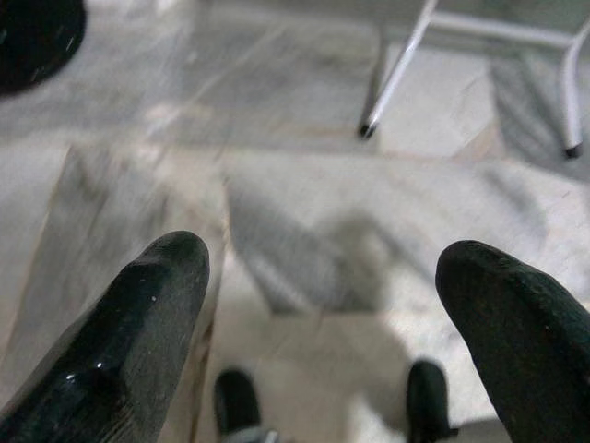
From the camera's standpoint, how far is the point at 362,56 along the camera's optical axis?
851mm

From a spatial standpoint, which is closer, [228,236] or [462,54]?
[228,236]

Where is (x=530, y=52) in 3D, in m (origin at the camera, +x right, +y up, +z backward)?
(0.560, 0.411, -0.918)

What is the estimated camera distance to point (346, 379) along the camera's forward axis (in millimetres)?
648

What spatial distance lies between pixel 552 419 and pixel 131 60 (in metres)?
0.911

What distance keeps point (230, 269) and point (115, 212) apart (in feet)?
0.773

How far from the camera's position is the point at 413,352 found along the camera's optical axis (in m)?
0.678

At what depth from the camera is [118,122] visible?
73.3cm

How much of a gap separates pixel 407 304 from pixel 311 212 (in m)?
0.250

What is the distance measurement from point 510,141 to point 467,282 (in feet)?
2.955

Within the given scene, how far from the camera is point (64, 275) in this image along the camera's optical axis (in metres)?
0.638

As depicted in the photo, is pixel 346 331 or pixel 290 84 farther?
pixel 290 84

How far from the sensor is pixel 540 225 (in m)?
0.807

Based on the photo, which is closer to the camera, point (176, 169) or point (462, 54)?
point (176, 169)

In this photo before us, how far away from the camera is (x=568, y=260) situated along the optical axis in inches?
31.23

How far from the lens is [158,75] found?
0.787 m

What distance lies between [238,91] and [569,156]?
77.0 centimetres

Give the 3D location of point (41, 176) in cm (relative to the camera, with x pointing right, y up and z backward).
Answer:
(-47.5, 7.8, -67.3)

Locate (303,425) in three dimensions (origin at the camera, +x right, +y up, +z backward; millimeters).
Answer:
(3, -341, -619)

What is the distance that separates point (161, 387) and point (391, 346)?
66.2cm

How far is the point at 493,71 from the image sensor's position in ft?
2.920
